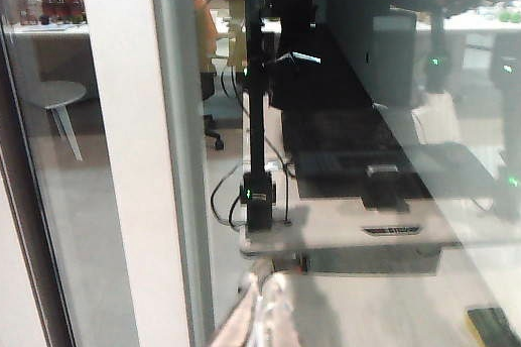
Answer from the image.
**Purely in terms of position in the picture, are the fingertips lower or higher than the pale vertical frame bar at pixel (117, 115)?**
lower

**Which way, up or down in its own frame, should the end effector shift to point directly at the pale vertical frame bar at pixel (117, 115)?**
down

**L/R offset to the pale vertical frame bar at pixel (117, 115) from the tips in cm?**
10.7 centimetres left

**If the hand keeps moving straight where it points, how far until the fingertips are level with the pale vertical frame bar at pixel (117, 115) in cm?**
approximately 17.6 centimetres

